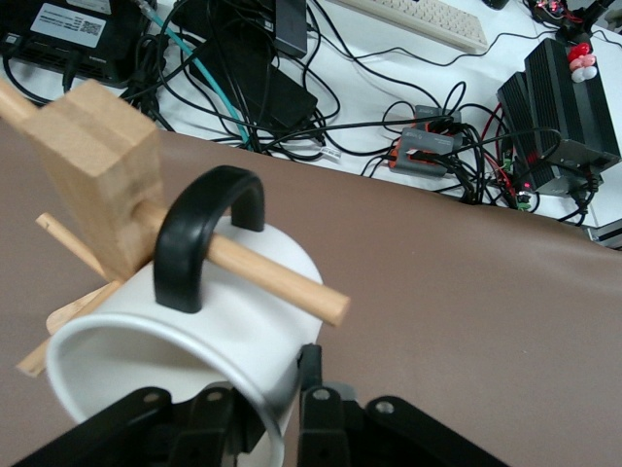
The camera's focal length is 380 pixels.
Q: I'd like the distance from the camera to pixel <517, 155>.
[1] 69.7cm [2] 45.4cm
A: [1] 69.7cm
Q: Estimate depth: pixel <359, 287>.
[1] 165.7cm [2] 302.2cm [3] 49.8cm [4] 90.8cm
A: [3] 49.8cm
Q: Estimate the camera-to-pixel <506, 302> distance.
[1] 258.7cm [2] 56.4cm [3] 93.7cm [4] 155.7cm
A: [2] 56.4cm
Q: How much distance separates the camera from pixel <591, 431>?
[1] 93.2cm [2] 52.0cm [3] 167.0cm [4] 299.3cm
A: [2] 52.0cm
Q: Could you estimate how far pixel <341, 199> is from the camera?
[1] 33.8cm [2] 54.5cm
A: [2] 54.5cm
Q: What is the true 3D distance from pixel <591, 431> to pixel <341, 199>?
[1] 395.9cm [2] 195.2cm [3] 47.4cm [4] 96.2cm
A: [3] 47.4cm
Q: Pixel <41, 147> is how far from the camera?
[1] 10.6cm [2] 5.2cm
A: [1] 10.6cm
